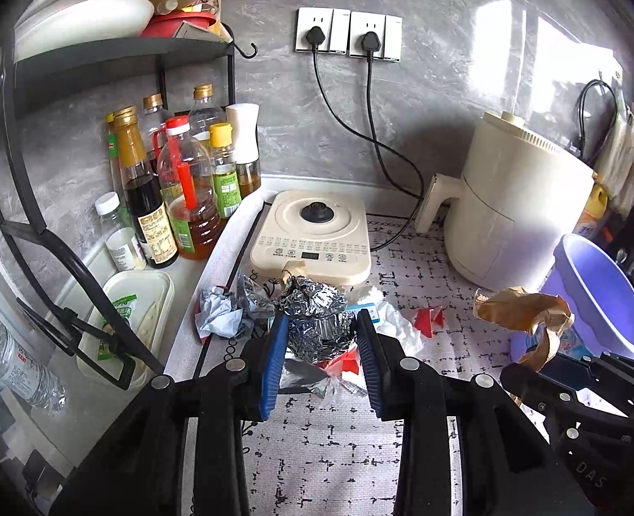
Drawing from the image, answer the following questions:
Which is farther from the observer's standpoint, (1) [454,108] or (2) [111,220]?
(1) [454,108]

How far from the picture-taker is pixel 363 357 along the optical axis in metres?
0.102

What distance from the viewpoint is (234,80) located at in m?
0.352

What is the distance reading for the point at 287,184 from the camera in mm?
496

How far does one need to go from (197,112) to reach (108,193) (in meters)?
0.203

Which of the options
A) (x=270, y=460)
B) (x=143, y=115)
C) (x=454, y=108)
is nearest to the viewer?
(x=270, y=460)

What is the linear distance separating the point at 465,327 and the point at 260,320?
0.271m

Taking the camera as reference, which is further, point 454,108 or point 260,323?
point 454,108

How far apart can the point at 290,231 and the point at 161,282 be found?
0.214m

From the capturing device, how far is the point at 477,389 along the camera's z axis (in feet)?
0.196

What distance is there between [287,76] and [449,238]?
398mm

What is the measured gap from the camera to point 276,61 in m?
0.343

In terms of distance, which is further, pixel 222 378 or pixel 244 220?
pixel 244 220

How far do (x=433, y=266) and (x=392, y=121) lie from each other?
0.879 ft

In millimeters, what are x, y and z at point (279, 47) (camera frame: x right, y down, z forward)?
(-67, -360, 324)

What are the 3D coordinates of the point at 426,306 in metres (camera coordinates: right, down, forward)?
(0.153, 0.069, 0.331)

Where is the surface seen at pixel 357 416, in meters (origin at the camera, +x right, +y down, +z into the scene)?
(0.041, 0.161, 0.220)

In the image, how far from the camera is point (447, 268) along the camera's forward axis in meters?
0.388

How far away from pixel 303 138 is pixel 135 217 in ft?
1.061

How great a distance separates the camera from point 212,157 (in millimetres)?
351

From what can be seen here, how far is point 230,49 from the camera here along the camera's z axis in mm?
301

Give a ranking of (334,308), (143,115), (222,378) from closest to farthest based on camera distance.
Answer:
(222,378) < (334,308) < (143,115)

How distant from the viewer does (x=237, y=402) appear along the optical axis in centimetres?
6.7
